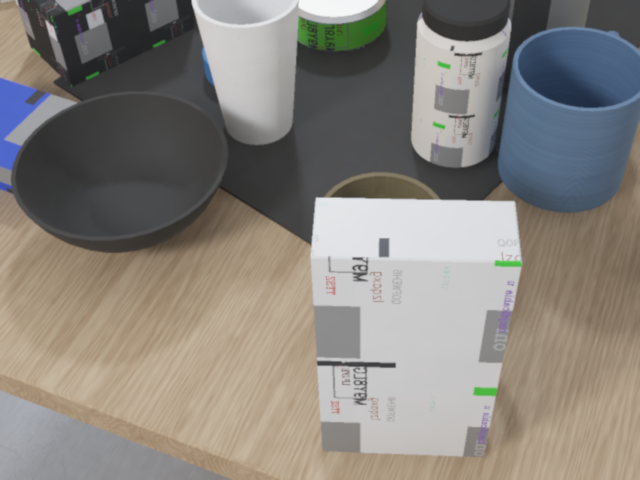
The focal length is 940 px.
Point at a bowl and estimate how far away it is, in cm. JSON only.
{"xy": [120, 170], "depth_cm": 67.7}
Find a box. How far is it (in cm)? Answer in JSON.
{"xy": [411, 321], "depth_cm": 43.4}
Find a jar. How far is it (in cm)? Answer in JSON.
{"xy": [459, 79], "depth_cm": 60.8}
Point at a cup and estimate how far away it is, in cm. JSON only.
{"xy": [252, 63], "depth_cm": 63.2}
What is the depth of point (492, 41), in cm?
59.4
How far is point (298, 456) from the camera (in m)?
0.528
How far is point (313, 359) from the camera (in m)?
0.571
